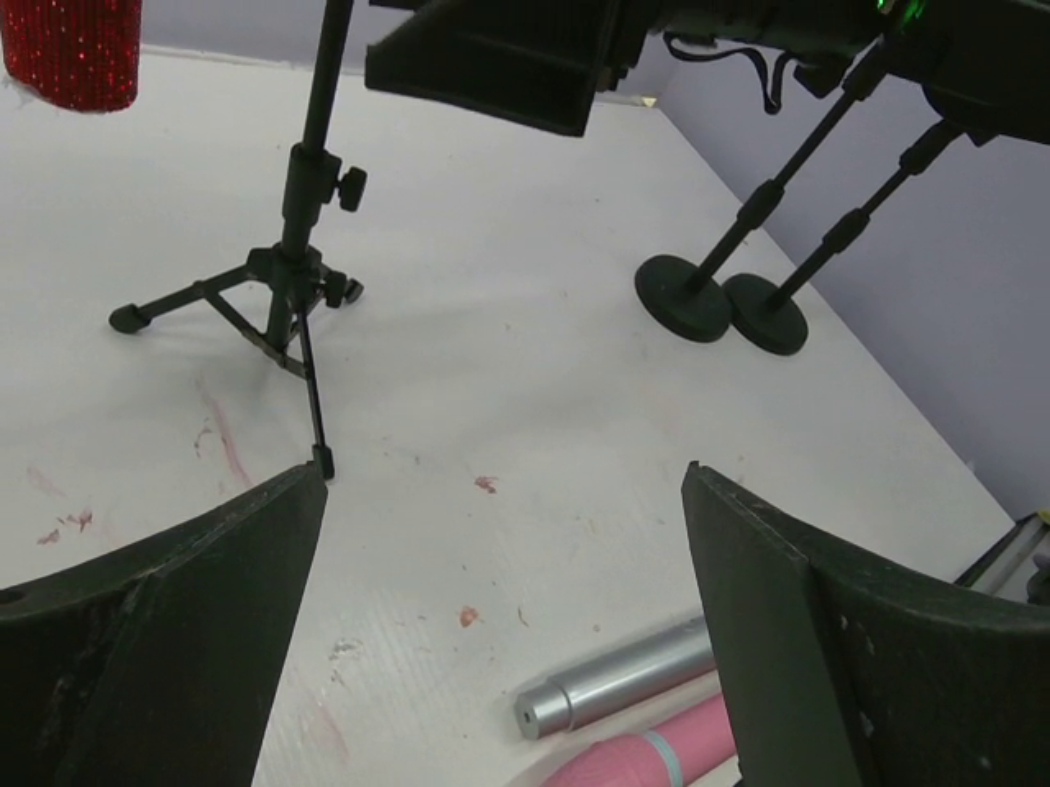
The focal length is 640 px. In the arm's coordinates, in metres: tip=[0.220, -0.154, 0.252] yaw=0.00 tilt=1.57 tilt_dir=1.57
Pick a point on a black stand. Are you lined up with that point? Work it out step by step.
Black stand: at (289, 269)
Going straight down, the gripper lands at: (326, 720)
Gap right in the image ≈ -0.076 m
Gap up in the image ≈ 0.197 m
Image right, in the arm's axes = (cos(yaw), sin(yaw)) = (cos(0.00), sin(0.00)) = (1.000, 0.000)
Image up, in the arm's axes = (-sin(yaw), cos(yaw)) = (0.000, 1.000)
Move = gap right × image right + gap up × image up = -0.076 × (1.000, 0.000) + 0.197 × (0.000, 1.000) = (-0.076, 0.197) m
Target = tip + move = (0.220, -0.154) + (-0.076, 0.197) = (0.144, 0.043) m
Length of the move = √((-0.076)² + 0.197²) = 0.211 m
Lined up (within 0.02 m)? 0.211 ≥ 0.02, so no
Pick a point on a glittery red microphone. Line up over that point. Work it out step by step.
Glittery red microphone: at (71, 50)
Going straight down, the gripper lands at: (326, 720)
Gap right in the image ≈ -0.148 m
Gap up in the image ≈ 0.143 m
Image right, in the arm's axes = (cos(yaw), sin(yaw)) = (cos(0.00), sin(0.00)) = (1.000, 0.000)
Image up, in the arm's axes = (-sin(yaw), cos(yaw)) = (0.000, 1.000)
Move = gap right × image right + gap up × image up = -0.148 × (1.000, 0.000) + 0.143 × (0.000, 1.000) = (-0.148, 0.143) m
Target = tip + move = (0.220, -0.154) + (-0.148, 0.143) = (0.072, -0.011) m
Length of the move = √((-0.148)² + 0.143²) = 0.206 m
Lined up already (within 0.02 m)? 0.206 ≥ 0.02, so no
